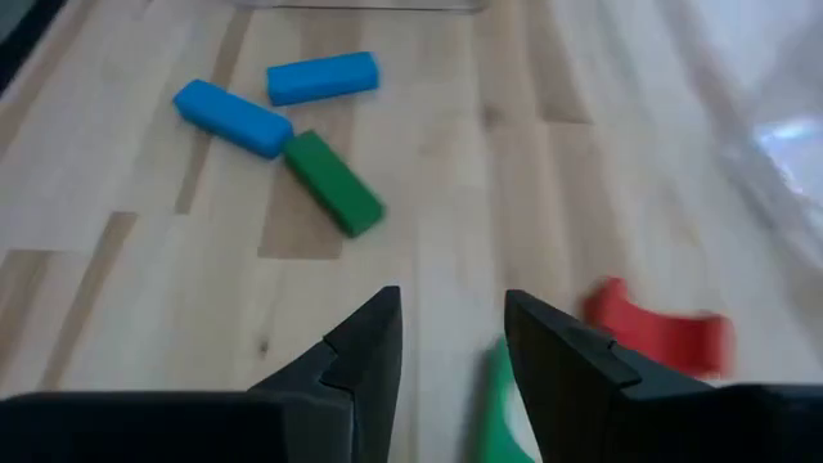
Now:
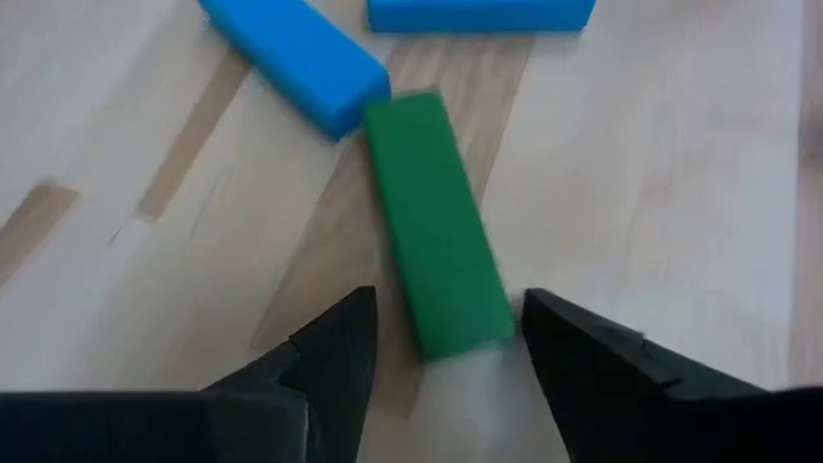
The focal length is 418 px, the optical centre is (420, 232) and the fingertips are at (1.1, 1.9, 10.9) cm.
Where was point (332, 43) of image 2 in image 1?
[259, 114]
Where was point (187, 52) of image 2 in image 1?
[171, 134]
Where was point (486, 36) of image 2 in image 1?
[334, 98]
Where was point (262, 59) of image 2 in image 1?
[221, 128]
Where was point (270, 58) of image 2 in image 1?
[229, 127]
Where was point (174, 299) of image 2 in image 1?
[212, 244]
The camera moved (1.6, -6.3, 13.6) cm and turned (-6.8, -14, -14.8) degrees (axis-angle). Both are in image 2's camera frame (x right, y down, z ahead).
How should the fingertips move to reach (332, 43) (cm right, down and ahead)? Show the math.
In image 1: (259, 114)
Lens distortion: small
Without the rotation = (259, 114) rotated by (6.8, 14, 14.8) degrees = (403, 42)
Disparity in x = 403 - 332 = 71 px
Pixels from centre = 403 - 420 = -17 px
Depth = (focal length × move right - pixels from centre × move ahead) / disparity = (418 × 1.6 - (-17) × 13.6) / 71 = (668.8 - (-231.2)) / 71 = 900 / 71 = 12.7 cm
Right of the camera = (x - centre x) × depth / focal length = (332 - 420) × 12.7 / 418 = -2.7 cm
Down from the camera = (y - centre y) × depth / focal length = (43 - 232) × 12.7 / 418 = -5.7 cm
From the fingertips = (right, down, depth) - fingertips = (-2.7, -5.7, 12.7) - (1.1, 1.9, 10.9) = (-3.8, -7.6, 1.8) cm
Is that point where the fingertips would close? no
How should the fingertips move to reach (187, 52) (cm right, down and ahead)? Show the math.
In image 1: (171, 134)
Lens distortion: small
Without the rotation = (171, 134) rotated by (6.8, 14, 14.8) degrees = (322, 48)
Disparity in x = 322 - 187 = 135 px
Pixels from centre = 322 - 420 = -98 px
Depth = (focal length × move right - pixels from centre × move ahead) / disparity = (418 × 1.6 - (-98) × 13.6) / 135 = (668.8 - (-1332.8)) / 135 = 2001.6 / 135 = 14.8 cm
Right of the camera ≈ -8.4 cm
Down from the camera ≈ -6.5 cm
From the fingertips = (right, down, depth) - fingertips = (-8.4, -6.5, 14.8) - (1.1, 1.9, 10.9) = (-9.5, -8.4, 3.9) cm
Is that point where the fingertips would close? no
